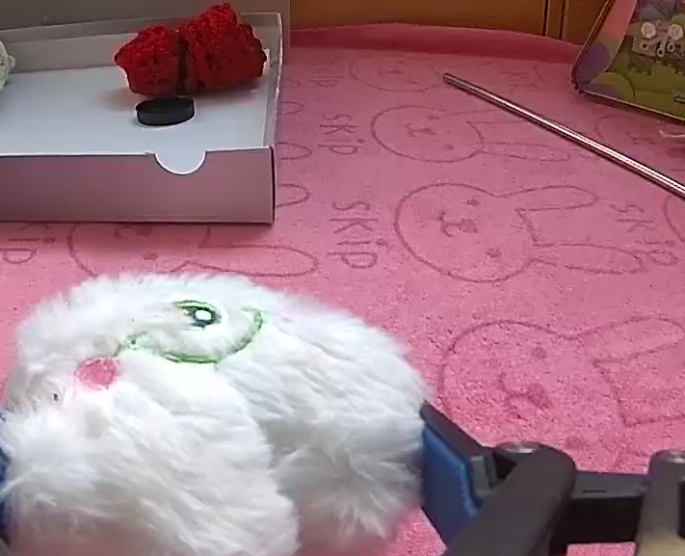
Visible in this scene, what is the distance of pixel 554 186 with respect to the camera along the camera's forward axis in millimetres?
342

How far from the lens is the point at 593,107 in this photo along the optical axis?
43.4 centimetres

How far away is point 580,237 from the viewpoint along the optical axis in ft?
0.995

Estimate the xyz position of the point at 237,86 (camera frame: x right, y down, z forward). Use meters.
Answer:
(-0.063, -0.118, 0.428)

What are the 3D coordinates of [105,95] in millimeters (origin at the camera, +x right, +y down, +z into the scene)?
(-146, -114, 419)

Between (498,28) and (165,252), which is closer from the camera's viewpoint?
(165,252)

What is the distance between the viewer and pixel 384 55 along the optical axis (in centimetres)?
50.7

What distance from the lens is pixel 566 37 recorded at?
1.722 ft

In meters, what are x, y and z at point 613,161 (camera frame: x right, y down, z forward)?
(0.148, -0.060, 0.365)

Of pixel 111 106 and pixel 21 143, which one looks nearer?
pixel 21 143

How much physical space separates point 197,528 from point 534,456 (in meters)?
0.048

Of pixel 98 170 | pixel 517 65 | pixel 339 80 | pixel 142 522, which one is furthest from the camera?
pixel 517 65

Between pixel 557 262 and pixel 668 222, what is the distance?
7.7cm

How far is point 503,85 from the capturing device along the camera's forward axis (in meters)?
0.461

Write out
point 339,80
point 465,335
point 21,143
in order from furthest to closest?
point 339,80, point 21,143, point 465,335

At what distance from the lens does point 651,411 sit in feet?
0.708

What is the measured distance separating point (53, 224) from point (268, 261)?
0.098m

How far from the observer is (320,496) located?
0.103 metres

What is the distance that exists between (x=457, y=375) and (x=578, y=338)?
0.051 metres

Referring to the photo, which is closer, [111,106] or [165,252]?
[165,252]

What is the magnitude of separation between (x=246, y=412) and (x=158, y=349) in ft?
0.056

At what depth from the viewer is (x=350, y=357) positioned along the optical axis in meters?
0.122

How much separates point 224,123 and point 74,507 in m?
0.318
